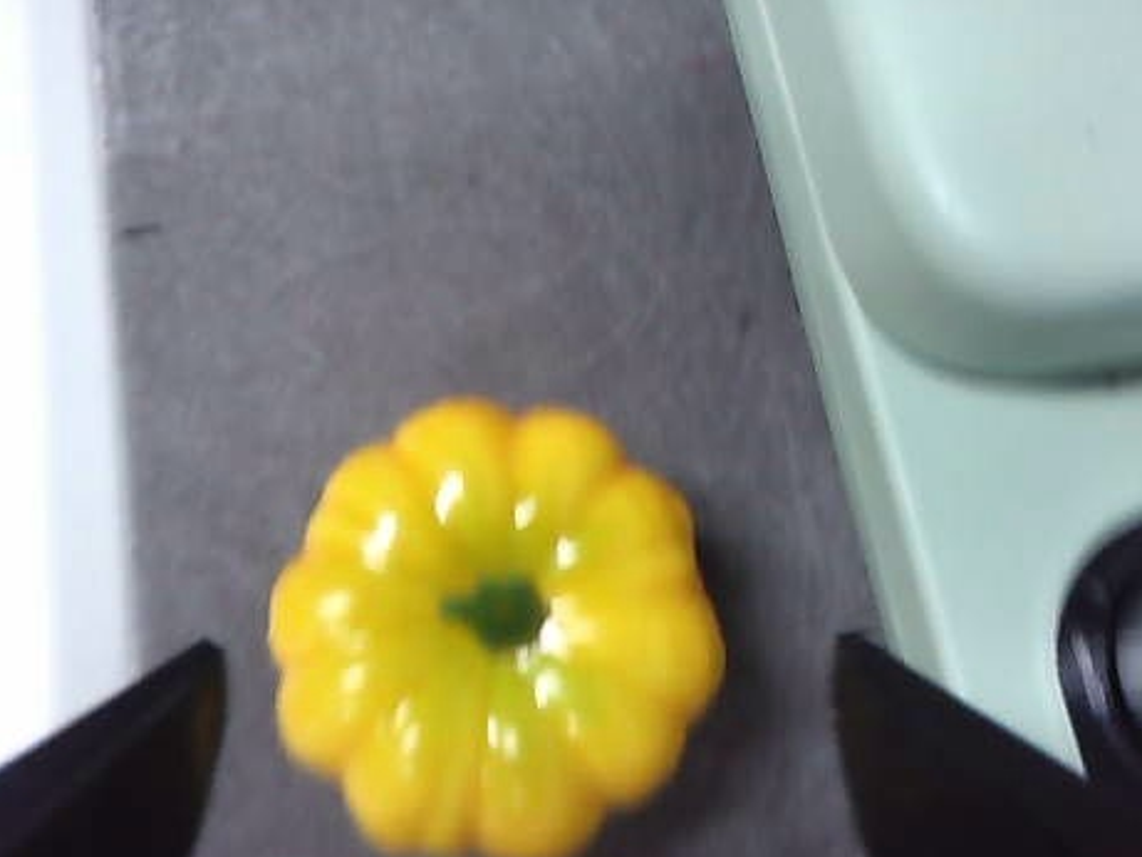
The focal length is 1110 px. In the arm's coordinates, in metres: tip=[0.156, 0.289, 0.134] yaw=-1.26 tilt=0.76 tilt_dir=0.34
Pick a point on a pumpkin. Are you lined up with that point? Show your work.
Pumpkin: at (496, 620)
Where the gripper would land if lowered vertically: (538, 734)
Error right in the image ~ -0.007 m
Error up in the image ~ 0.019 m
Image right, in the arm's axes = (cos(yaw), sin(yaw)) = (cos(-1.26), sin(-1.26)) = (0.306, -0.952)
Image up, in the arm's axes = (-sin(yaw), cos(yaw)) = (0.952, 0.306)
Move = error right * image right + error up * image up = -0.007 * (0.306, -0.952) + 0.019 * (0.952, 0.306) = (0.016, 0.012) m
Goal = tip + move = (0.156, 0.289) + (0.016, 0.012) = (0.172, 0.301) m
Length of the move = sqrt(0.016**2 + 0.012**2) = 0.02000 m
Lined up (within 0.02 m)? 0.02000 >= 0.02, so no
